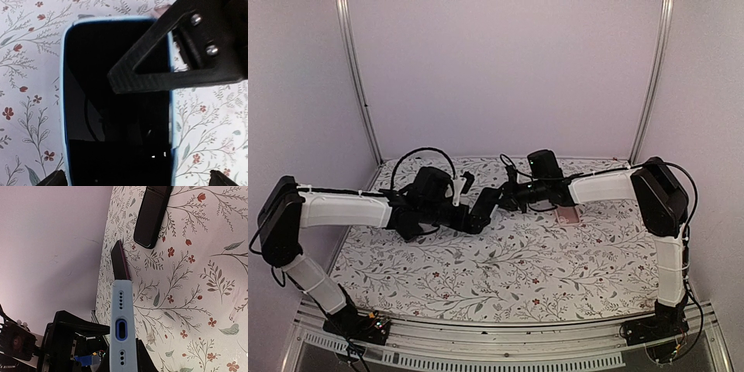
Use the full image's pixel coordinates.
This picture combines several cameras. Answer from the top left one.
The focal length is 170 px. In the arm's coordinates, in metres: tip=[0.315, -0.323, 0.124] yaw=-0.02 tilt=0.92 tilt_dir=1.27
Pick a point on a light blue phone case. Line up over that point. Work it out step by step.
Light blue phone case: at (62, 92)
Spot straight below the gripper: (130, 180)
Offset right in the picture ≈ -0.049 m
Offset up in the picture ≈ 0.053 m
Picture right, in the arm's axes = (cos(yaw), sin(yaw)) = (cos(-0.02), sin(-0.02)) = (1.000, -0.020)
Picture up, in the arm's axes = (-sin(yaw), cos(yaw)) = (0.020, 1.000)
Move = offset right × picture right + offset up × picture up = -0.049 × (1.000, -0.020) + 0.053 × (0.020, 1.000) = (-0.048, 0.054) m
Goal = tip + move = (0.315, -0.323) + (-0.048, 0.054) = (0.267, -0.269) m
Distance to move = √((-0.048)² + 0.054²) = 0.072 m
Lined up already (within 0.02 m)? 0.072 ≥ 0.02, so no
